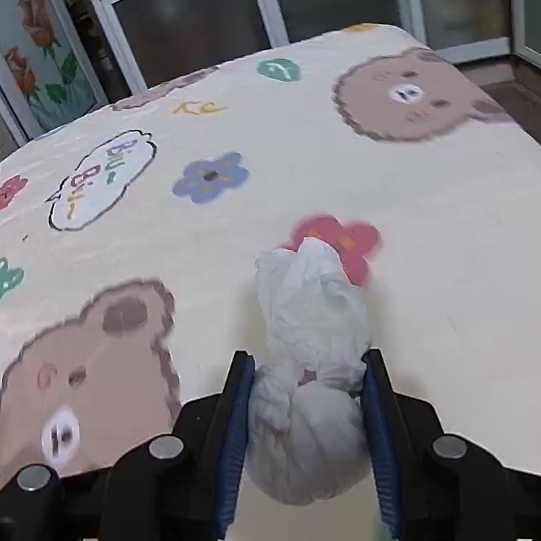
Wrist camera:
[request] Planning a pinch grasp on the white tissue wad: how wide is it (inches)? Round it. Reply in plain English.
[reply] 1 inch
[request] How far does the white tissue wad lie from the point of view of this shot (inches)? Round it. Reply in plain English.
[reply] 4 inches.
